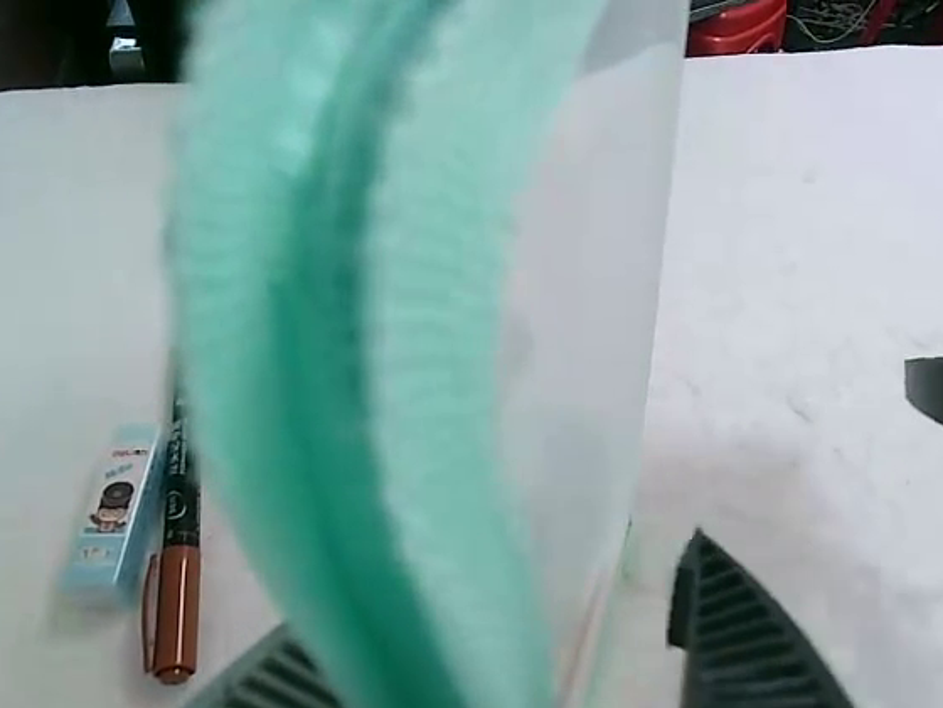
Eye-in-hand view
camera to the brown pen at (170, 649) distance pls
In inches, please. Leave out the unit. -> 8.8
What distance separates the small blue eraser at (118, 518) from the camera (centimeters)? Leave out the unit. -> 24.4
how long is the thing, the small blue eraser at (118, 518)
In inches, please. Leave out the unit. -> 2.4
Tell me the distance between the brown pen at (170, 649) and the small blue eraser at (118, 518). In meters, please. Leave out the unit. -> 0.048
